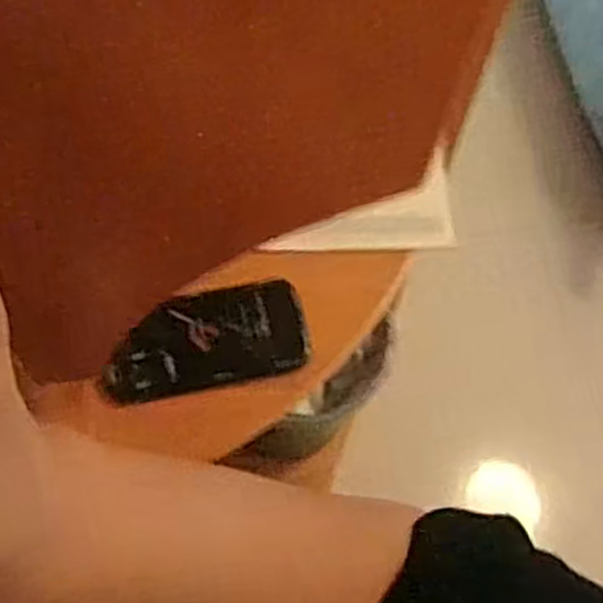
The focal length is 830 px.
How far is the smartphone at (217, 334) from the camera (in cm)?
66.5
